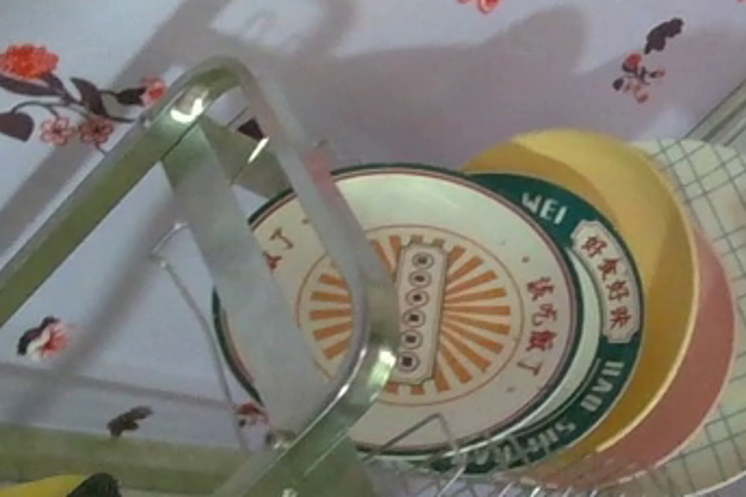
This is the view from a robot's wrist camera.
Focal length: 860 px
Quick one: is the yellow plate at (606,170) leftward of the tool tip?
no
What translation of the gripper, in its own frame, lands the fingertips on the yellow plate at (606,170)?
right: 77 mm, down: 154 mm, forward: 376 mm
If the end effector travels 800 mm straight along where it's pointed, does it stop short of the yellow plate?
no
